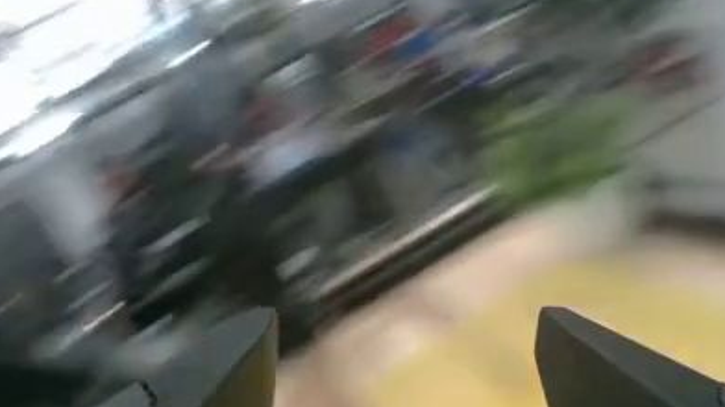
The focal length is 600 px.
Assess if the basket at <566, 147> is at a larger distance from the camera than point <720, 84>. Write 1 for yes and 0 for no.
0
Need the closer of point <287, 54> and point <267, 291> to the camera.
Point <267, 291>
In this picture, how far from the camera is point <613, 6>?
Approx. 2.57 metres
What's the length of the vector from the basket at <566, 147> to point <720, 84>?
Approx. 2.43 metres
